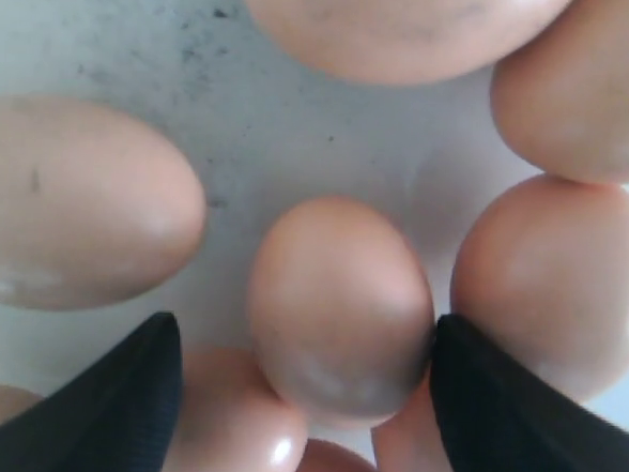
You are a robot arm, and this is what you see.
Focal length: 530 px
camera distance: pixel (628,349) less than pixel (600,435)? -> No.
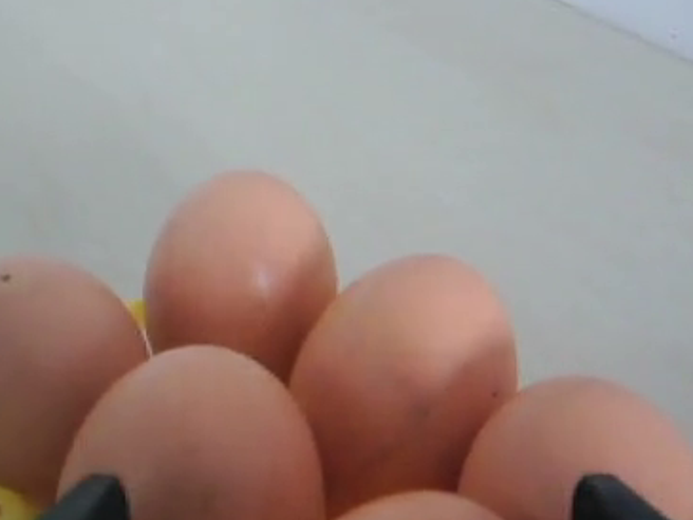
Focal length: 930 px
camera distance: pixel (488,31) less than pixel (578,300)? -> No.
